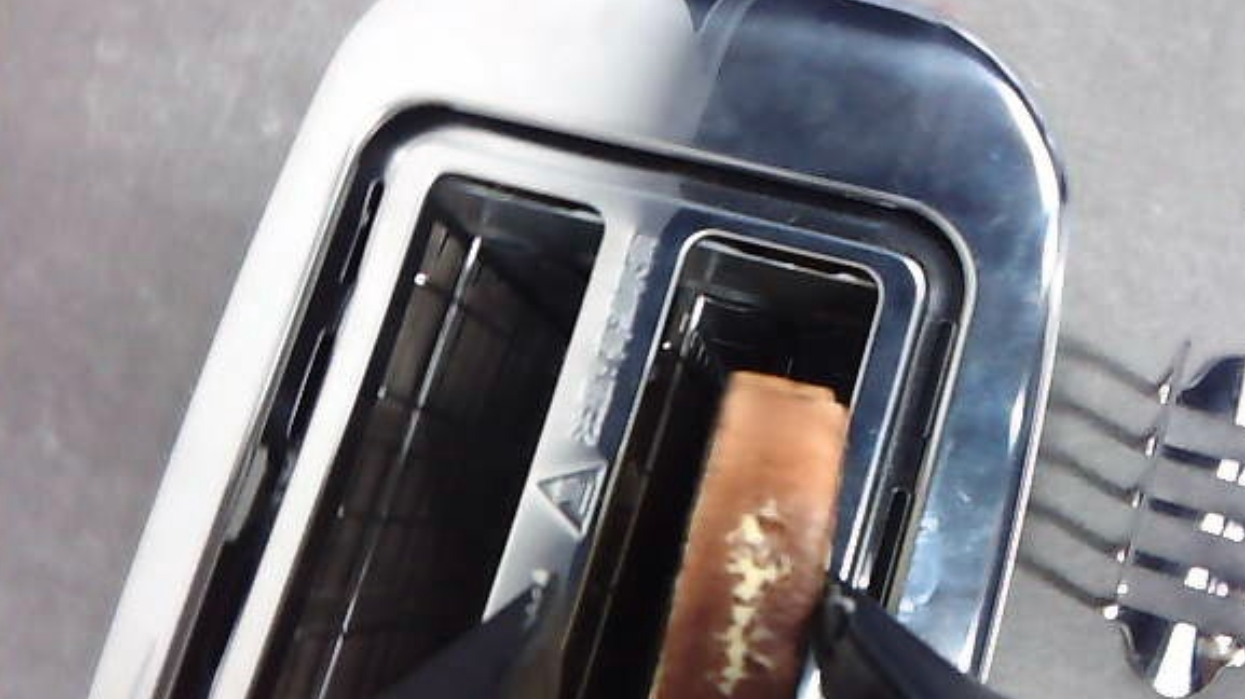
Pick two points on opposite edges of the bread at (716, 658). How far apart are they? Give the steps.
True size: about 1.7 cm
Endpoints: (664, 645), (797, 679)
Apparent size = sqrt((797 - 664)^2 + (679 - 645)^2) = 137 px
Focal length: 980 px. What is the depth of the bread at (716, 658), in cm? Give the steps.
Distance = focal length * true size / apparent size = 980 * 1.7 / 137 = 12.2 cm
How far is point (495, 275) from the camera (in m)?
0.23
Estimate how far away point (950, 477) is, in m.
0.17
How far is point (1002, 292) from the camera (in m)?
0.17
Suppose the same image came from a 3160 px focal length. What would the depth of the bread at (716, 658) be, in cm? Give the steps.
Distance = focal length * true size / apparent size = 3160 * 1.7 / 137 = 39.2 cm
